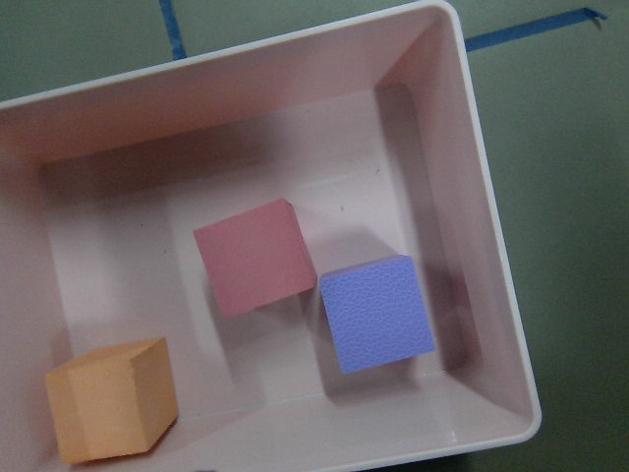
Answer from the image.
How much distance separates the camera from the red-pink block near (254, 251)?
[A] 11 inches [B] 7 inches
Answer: A
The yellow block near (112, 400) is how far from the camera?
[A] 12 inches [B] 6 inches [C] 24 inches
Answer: A
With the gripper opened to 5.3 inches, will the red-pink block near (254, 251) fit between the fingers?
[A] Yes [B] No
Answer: A
